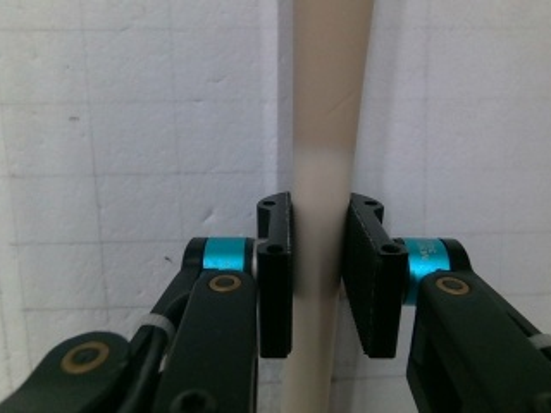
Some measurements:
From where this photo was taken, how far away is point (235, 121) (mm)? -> 106 mm.
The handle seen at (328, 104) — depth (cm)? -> I'd say 8.3 cm.
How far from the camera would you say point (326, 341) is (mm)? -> The camera is 91 mm from point (326, 341).
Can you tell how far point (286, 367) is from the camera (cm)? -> It's about 9.6 cm away.
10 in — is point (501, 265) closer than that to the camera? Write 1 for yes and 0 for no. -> 1
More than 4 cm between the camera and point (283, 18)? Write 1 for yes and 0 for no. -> 1
